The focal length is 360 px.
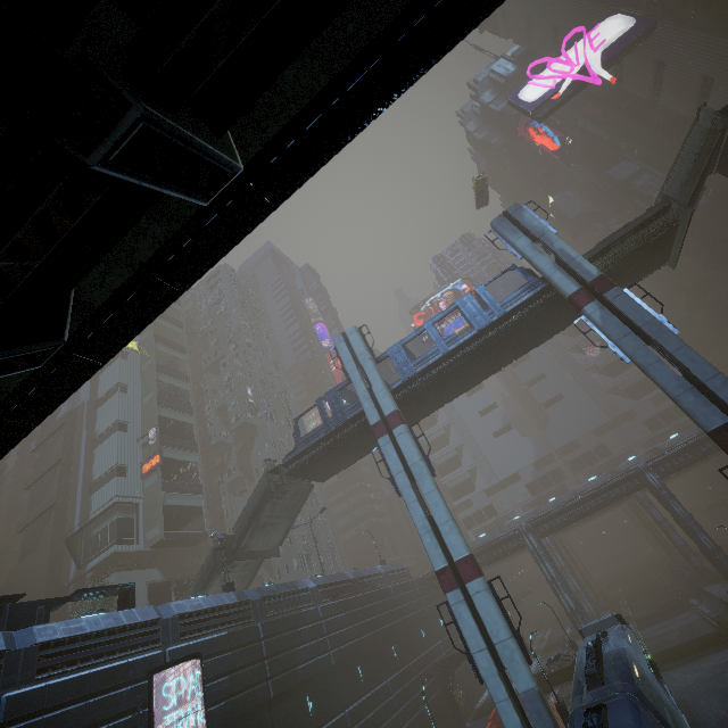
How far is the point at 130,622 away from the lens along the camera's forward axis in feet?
55.8

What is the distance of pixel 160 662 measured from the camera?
16578 millimetres

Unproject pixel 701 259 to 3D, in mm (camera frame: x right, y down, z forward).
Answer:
(45662, -14091, 49281)

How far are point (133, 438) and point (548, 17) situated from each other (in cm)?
7950

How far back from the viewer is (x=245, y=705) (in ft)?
60.5

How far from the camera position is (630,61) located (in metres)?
44.0

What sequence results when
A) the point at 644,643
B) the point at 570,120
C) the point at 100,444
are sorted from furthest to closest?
the point at 570,120 > the point at 100,444 > the point at 644,643

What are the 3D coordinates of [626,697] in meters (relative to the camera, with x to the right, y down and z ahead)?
(7.87, 10.02, 10.92)

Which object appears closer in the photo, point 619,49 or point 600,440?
point 619,49

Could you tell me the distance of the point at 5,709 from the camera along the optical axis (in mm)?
12211

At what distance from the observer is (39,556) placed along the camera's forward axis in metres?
42.5

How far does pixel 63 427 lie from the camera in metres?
52.7

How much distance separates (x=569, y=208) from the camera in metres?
68.7

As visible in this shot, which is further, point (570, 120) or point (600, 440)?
point (600, 440)

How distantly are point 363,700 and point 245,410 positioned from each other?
4370 cm

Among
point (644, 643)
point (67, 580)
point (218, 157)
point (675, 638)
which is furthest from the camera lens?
point (67, 580)

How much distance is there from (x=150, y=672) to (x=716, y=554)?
44081mm

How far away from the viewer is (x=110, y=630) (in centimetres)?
1622

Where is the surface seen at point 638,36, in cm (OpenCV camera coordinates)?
(2927, -3484, 3878)

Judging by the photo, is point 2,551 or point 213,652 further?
point 2,551

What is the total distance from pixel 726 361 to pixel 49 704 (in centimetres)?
9116

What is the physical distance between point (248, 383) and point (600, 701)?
61.0 m

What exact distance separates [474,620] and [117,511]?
38.6 metres
